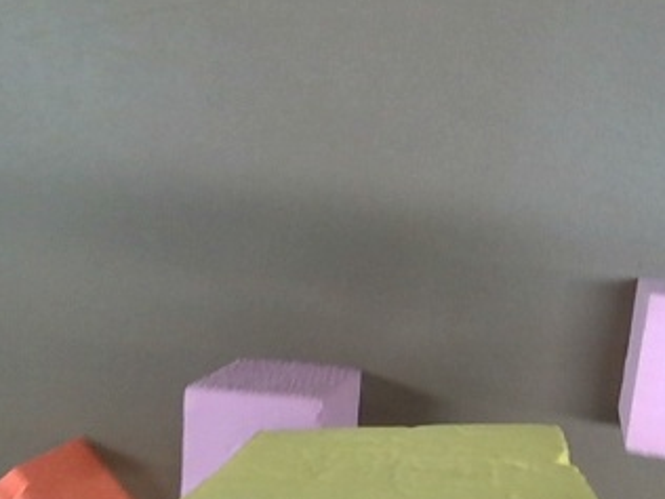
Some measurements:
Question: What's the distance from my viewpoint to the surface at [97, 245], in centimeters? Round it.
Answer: 42 cm.

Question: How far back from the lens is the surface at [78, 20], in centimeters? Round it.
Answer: 41 cm.

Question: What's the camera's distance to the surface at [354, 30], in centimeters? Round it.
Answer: 38 cm.

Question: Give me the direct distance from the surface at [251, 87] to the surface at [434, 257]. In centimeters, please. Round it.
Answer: 12 cm.

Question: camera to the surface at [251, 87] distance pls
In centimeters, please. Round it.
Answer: 39 cm.

